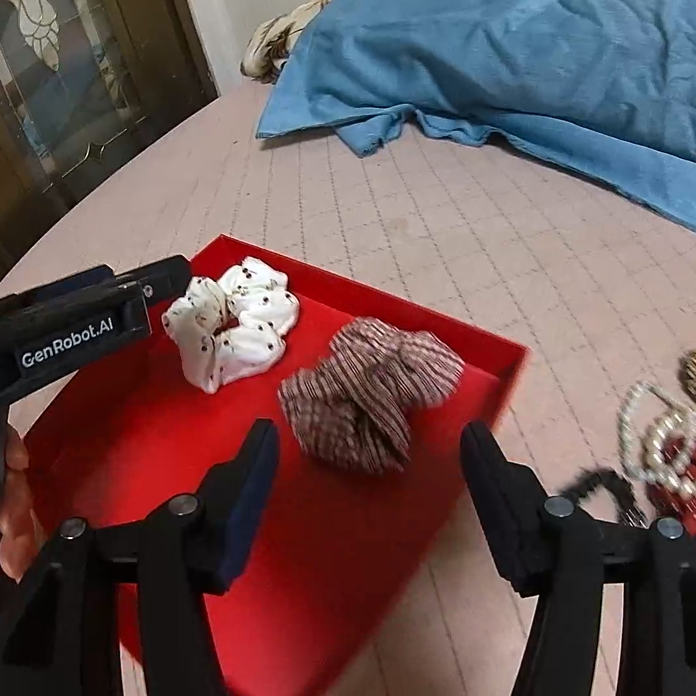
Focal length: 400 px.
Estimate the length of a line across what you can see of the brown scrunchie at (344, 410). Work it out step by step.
Real size: about 7.9 cm
Opposite edges: (320, 458), (404, 331)
Size in the image = sqrt((404 - 320)^2 + (458 - 331)^2) = 152 px
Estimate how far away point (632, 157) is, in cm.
31.2
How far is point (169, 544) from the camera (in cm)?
6.2
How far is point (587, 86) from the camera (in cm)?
30.4
